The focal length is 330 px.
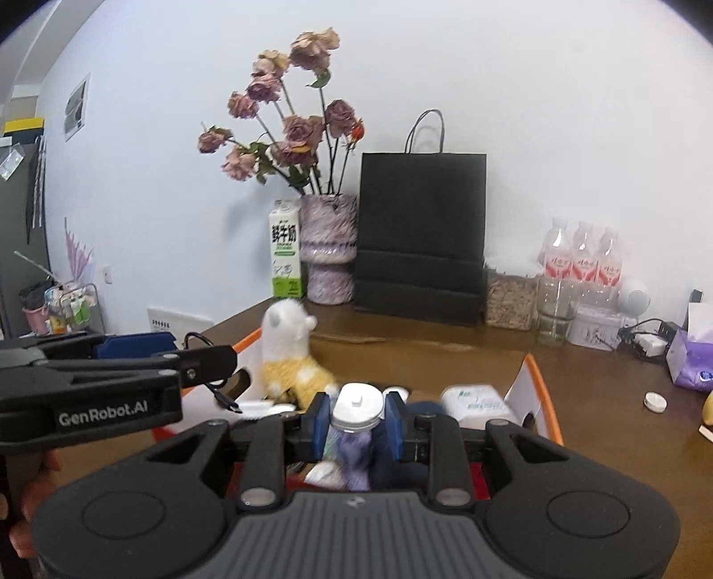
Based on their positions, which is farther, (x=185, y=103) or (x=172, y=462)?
(x=185, y=103)

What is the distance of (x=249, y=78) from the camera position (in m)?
0.72

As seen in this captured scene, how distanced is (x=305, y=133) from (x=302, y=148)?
0.097 ft

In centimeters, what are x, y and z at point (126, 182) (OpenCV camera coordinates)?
(-96.1, -57.8, 104.7)

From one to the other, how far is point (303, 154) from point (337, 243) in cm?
19.9

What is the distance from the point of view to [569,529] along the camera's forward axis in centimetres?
4.0

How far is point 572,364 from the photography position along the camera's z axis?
1.512ft

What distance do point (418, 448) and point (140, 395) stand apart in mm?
96

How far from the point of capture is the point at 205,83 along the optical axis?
77.3cm

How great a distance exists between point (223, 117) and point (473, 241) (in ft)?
2.62

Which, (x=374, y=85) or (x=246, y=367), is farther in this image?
(x=374, y=85)

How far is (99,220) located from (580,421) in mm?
1874

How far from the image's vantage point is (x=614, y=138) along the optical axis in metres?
0.46

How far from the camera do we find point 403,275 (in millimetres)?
642

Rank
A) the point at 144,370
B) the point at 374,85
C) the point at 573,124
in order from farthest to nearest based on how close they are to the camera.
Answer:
the point at 374,85 > the point at 573,124 > the point at 144,370

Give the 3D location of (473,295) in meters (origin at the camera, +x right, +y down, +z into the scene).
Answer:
(0.218, -0.048, 0.597)

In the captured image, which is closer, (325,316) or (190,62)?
(325,316)

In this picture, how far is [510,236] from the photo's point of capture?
637 millimetres

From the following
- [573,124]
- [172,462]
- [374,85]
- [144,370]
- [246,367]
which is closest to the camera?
[172,462]

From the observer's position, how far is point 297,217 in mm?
718

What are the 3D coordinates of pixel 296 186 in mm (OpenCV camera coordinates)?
(-131, -288, 661)

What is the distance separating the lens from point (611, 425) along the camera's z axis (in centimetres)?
30.8

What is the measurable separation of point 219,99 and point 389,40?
538 mm
